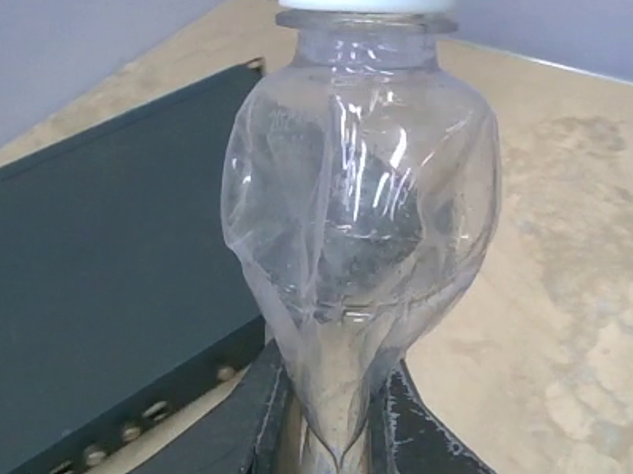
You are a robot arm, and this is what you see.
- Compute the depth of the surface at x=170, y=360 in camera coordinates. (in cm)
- Looks like 44.0 cm.
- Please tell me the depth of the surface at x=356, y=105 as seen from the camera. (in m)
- Depth: 0.112 m.
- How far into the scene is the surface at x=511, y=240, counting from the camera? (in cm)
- Roughly 54.4 cm from the viewpoint.
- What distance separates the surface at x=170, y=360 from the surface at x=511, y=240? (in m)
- Approximately 0.281 m.
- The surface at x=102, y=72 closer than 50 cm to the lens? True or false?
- false
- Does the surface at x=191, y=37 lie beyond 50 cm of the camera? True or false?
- true
